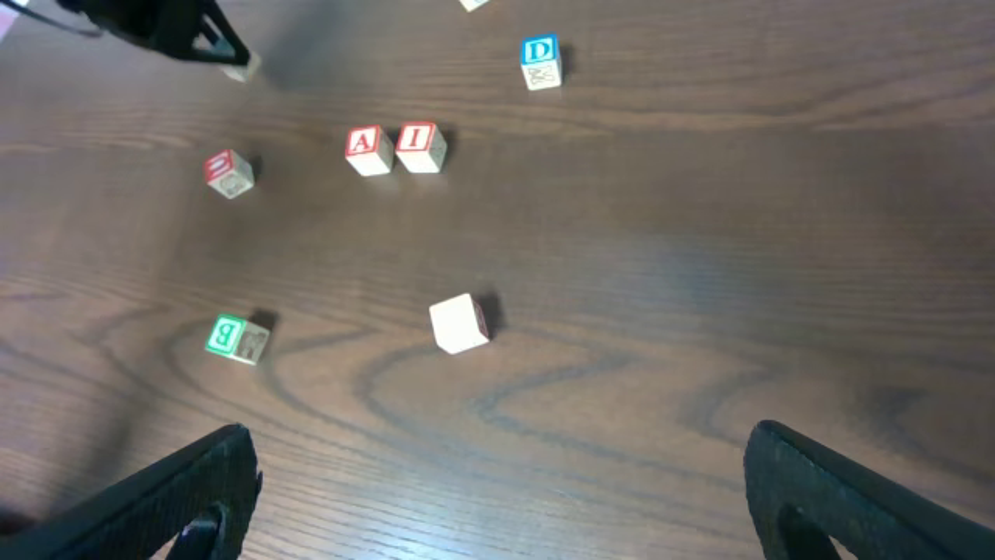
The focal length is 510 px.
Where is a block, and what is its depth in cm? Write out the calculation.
Pixel: (457, 316)
Opposite edges: (449, 299), (467, 349)
Size in pixels = sqrt((467 - 449)**2 + (349 - 299)**2) = 53 px
Actual size ~ 3.8 cm
Depth = focal length * actual size / size in pixels = 510 * 3.8 / 53 = 36.6 cm
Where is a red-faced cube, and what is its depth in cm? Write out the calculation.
Pixel: (229, 178)
Opposite edges: (215, 188), (243, 159)
Size in pixels = sqrt((243 - 215)**2 + (188 - 159)**2) = 40 px
Actual size ~ 3.8 cm
Depth = focal length * actual size / size in pixels = 510 * 3.8 / 40 = 48.5 cm
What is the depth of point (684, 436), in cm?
30.7
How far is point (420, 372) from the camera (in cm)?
37.2
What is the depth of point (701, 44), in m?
0.413
